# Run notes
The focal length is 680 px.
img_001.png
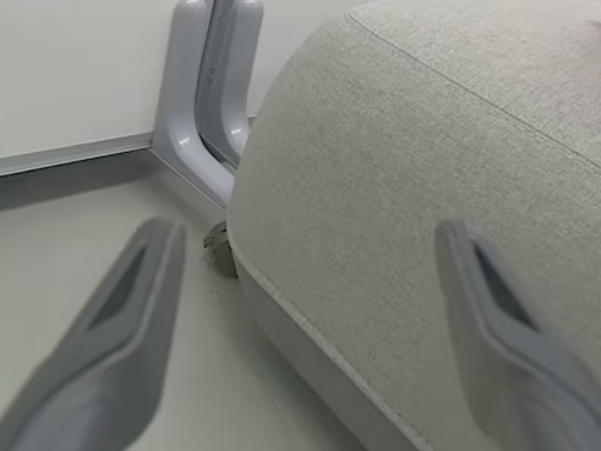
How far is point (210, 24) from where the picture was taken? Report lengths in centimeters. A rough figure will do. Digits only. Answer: 73
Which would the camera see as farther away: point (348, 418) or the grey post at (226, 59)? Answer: grey post at (226, 59)
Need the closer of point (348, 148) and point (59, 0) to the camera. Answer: point (348, 148)
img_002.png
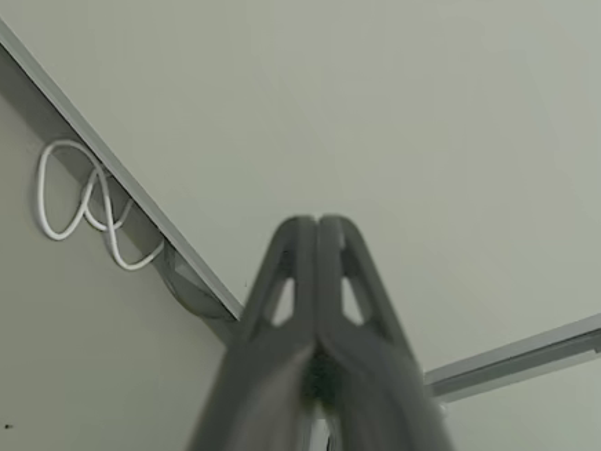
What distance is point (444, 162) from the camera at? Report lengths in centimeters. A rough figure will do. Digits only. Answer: 76
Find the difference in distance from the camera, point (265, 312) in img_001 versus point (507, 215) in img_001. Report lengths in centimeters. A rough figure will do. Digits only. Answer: 20
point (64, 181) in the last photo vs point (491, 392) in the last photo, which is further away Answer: point (491, 392) in the last photo
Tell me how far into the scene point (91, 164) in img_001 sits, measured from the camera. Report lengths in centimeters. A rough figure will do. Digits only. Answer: 81
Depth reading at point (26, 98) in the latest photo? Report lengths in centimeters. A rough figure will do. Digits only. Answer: 83
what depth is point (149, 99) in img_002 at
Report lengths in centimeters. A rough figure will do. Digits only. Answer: 76
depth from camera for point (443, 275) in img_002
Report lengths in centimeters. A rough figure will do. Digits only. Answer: 86
